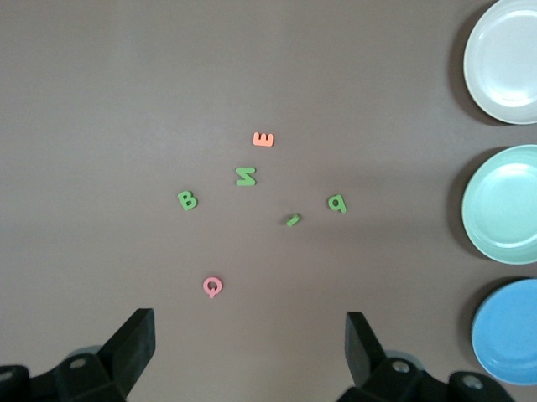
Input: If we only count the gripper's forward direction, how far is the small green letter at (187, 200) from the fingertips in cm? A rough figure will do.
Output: 39
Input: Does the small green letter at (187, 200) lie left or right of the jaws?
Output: left
